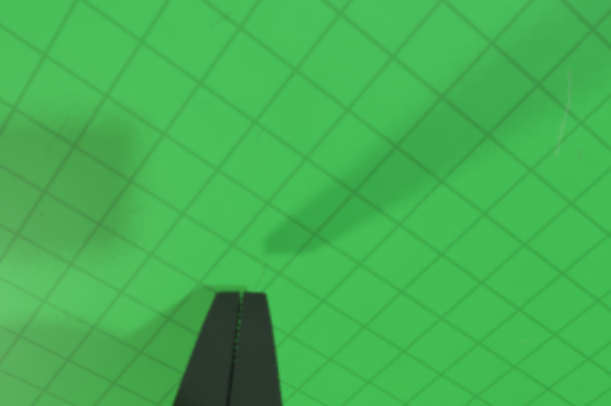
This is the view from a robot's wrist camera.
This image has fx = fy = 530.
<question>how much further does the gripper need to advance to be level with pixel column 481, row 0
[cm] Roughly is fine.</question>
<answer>1</answer>
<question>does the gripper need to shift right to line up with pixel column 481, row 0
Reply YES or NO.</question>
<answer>YES</answer>
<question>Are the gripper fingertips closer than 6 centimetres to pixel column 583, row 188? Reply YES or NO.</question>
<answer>NO</answer>
